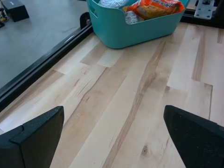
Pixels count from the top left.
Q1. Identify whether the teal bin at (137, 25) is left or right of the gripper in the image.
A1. I'm going with right.

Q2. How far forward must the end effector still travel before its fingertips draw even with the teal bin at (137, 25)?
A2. That'd be 307mm.

